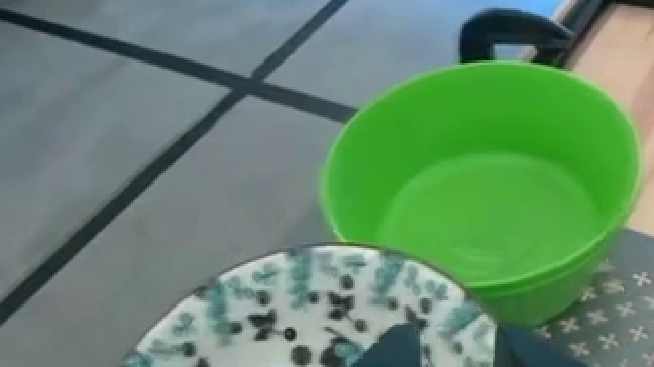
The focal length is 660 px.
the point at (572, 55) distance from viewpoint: 58.0 cm
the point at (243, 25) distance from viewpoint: 266.0 cm
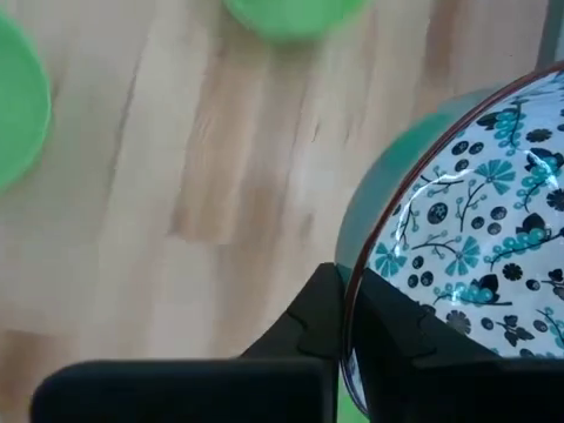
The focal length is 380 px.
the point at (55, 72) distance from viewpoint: 26.3 cm
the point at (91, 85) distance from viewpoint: 26.8 cm
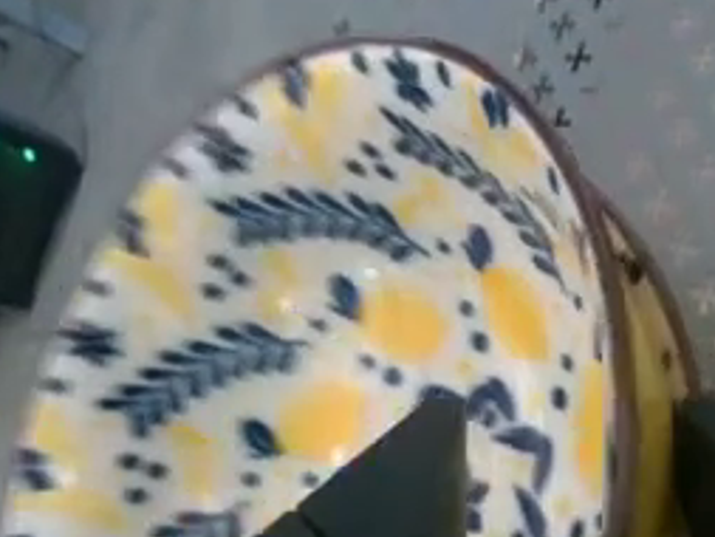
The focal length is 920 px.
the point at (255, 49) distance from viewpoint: 229.3 cm
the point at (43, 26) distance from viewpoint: 304.2 cm
